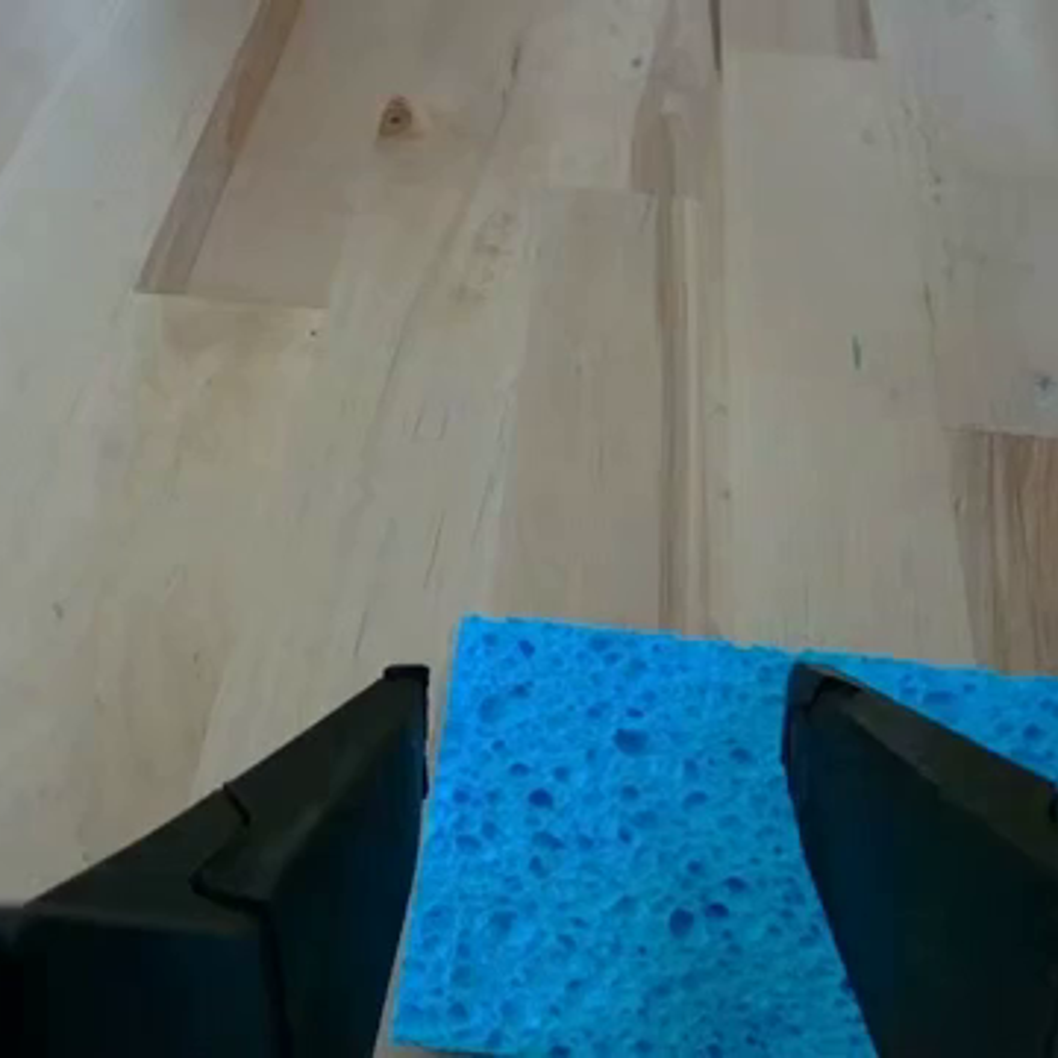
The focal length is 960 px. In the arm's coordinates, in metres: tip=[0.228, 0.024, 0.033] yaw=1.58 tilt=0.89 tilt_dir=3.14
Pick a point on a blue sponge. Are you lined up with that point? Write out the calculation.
Blue sponge: pixel (709, 824)
Spot straight below the gripper: (591, 794)
Offset right in the image ≈ 0.017 m
Offset up in the image ≈ -0.004 m
Image right, in the arm's axes = (cos(yaw), sin(yaw)) = (cos(1.58), sin(1.58)) = (-0.009, 1.000)
Image up, in the arm's axes = (-sin(yaw), cos(yaw)) = (-1.000, -0.009)
Move = offset right · image right + offset up · image up = 0.017 · (-0.009, 1.000) + (-0.004) · (-1.000, -0.009) = (0.004, 0.017) m
New position = tip + move = (0.228, 0.024) + (0.004, 0.017) = (0.232, 0.041) m
Distance to move = √(0.004² + 0.017²) = 0.017 m
Lined up (within 0.02 m)? 0.017 < 0.02, so yes
